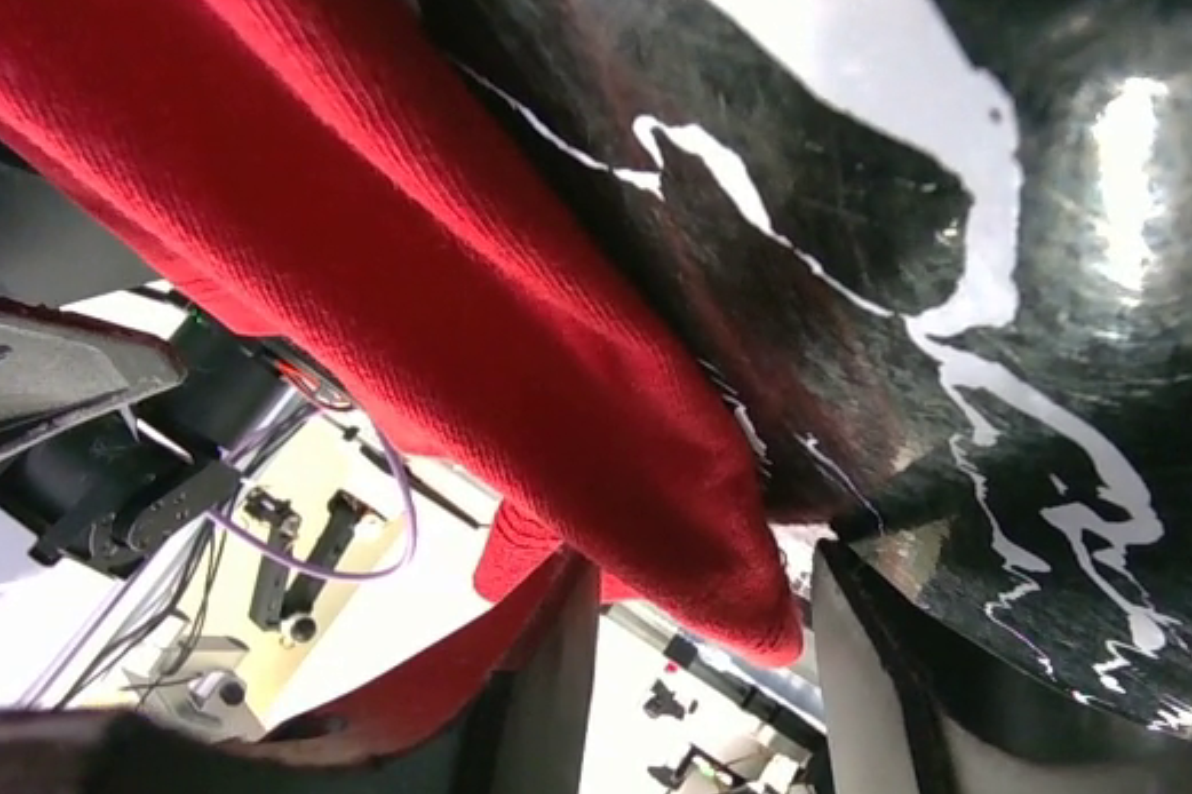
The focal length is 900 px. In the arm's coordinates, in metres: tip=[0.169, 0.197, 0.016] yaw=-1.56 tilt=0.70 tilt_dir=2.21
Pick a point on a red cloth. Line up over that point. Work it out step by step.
Red cloth: pixel (193, 56)
Going straight down, the gripper lands at: (747, 489)
Error right in the image ≈ -0.053 m
Error up in the image ≈ 0.083 m
Image right, in the arm's axes = (cos(yaw), sin(yaw)) = (cos(-1.56), sin(-1.56)) = (0.011, -1.000)
Image up, in the arm's axes = (-sin(yaw), cos(yaw)) = (1.000, 0.011)
Move = error right × image right + error up × image up = -0.053 × (0.011, -1.000) + 0.083 × (1.000, 0.011) = (0.082, 0.054) m
Goal = tip + move = (0.169, 0.197) + (0.082, 0.054) = (0.251, 0.251) m
Distance to move = √(0.082² + 0.054²) = 0.098 m
Lined up before moving (within 0.02 m)? 0.098 ≥ 0.02, so no
